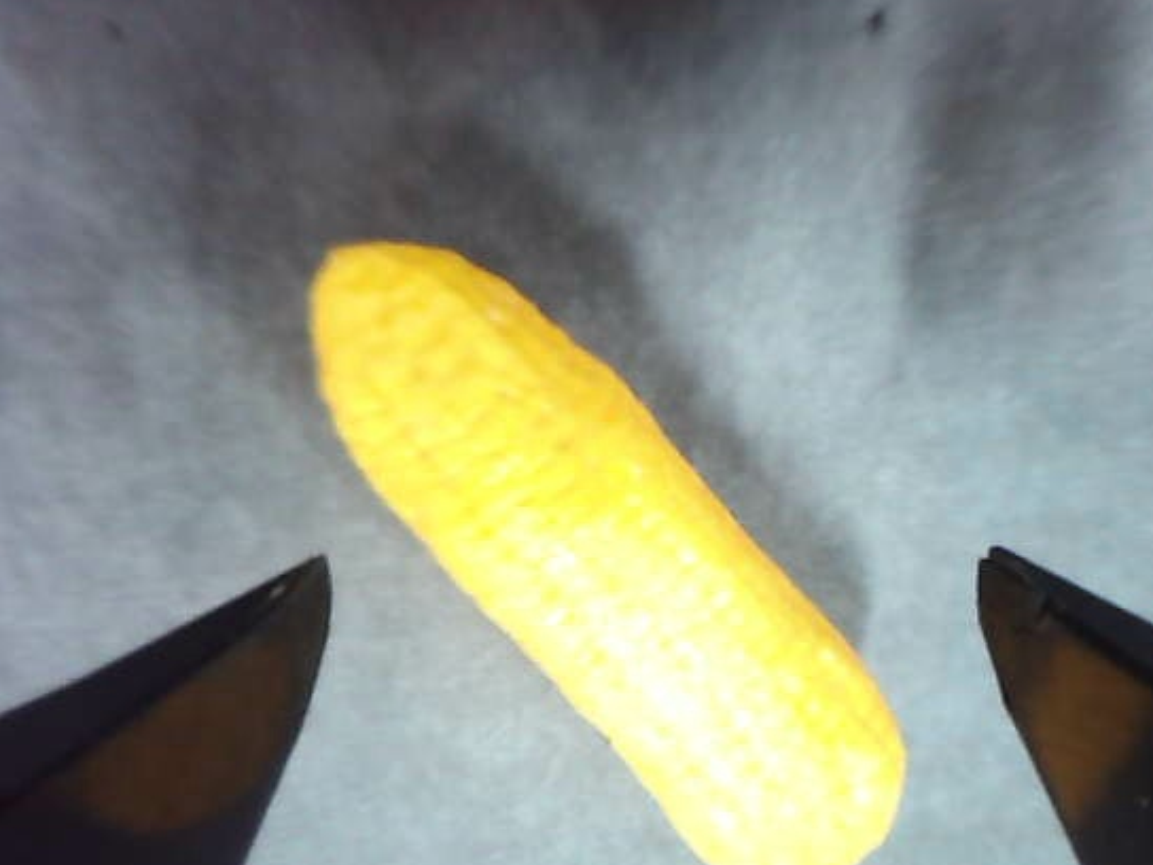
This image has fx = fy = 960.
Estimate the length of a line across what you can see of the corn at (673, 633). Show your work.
Physical span ≈ 13.0 cm
Endpoints: (334, 248), (866, 853)
Span in the image = sqrt((866 - 334)^2 + (853 - 248)^2) = 806 px
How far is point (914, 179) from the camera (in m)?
0.174
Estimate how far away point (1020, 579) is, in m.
0.120
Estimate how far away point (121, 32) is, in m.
0.150
